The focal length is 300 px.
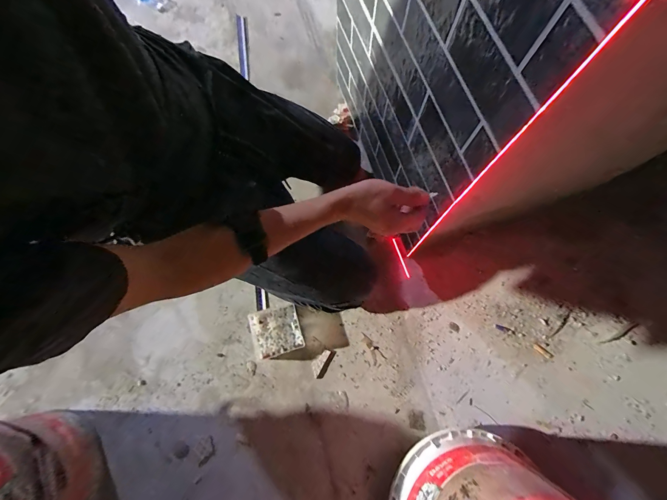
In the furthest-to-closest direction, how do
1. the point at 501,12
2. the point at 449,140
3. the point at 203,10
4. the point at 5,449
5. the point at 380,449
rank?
1. the point at 203,10
2. the point at 380,449
3. the point at 5,449
4. the point at 449,140
5. the point at 501,12

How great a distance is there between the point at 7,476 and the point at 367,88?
90.6cm

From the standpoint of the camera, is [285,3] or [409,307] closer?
[409,307]

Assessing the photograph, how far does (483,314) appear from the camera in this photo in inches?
28.43

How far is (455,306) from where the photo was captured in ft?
2.379

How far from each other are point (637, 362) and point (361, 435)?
65.5cm

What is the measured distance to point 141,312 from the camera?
72.1 cm

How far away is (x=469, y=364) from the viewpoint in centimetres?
68.9

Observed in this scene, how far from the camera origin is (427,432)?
2.122 feet

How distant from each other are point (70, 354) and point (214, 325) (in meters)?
0.324

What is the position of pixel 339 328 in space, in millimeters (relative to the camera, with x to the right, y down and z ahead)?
(15, 189, 716)

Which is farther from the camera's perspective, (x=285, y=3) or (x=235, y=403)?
(x=285, y=3)

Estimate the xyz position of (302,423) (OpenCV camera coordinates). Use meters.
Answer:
(-0.072, 0.400, 0.687)

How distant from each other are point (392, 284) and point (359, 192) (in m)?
0.396

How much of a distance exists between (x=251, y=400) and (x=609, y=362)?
82.2cm

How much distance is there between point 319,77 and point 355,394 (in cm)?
90.7

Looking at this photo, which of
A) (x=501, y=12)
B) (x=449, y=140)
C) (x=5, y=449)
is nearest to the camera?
(x=501, y=12)

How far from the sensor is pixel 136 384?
0.675 meters

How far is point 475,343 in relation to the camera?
0.702 metres

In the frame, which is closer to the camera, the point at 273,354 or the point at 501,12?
the point at 501,12

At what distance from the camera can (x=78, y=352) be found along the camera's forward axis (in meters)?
0.686

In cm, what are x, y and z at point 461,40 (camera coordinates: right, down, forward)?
(13.2, -21.5, 30.7)

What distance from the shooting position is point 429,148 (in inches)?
17.33
